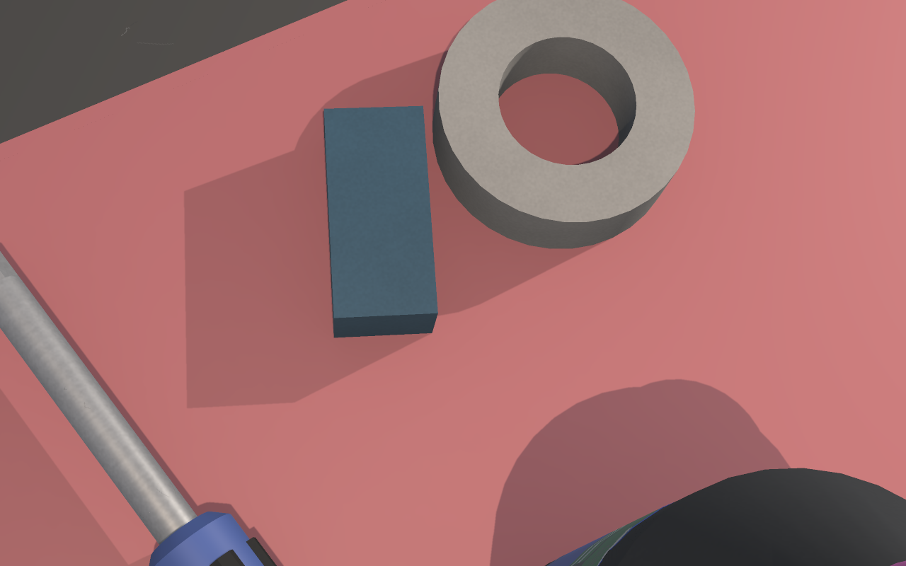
The block near <379, 221> appears at a camera distance of 282 millimetres.
The camera sees the surface at <121, 114> at a depth of 302 millimetres.
The depth of the surface at <585, 147> is 310 millimetres.
The range from the camera to the surface at <337, 497> is 280 millimetres.
